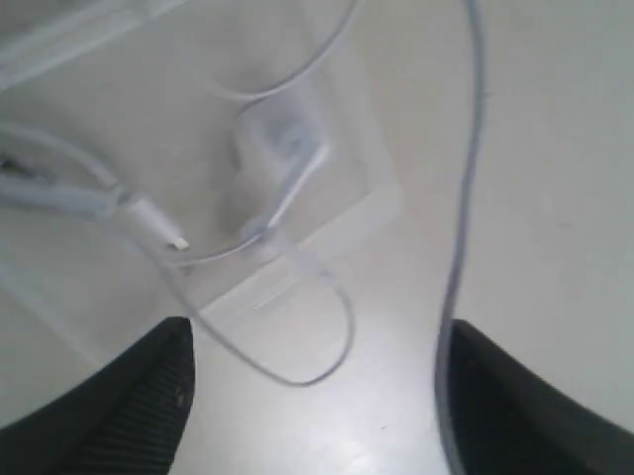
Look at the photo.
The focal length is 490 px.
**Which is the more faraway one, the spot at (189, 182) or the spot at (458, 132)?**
the spot at (458, 132)

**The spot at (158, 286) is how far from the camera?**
around 14.6 cm

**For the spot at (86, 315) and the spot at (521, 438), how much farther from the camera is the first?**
around 6.0 cm

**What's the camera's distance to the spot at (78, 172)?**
around 12.1 cm

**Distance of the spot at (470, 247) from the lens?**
around 22.0 cm

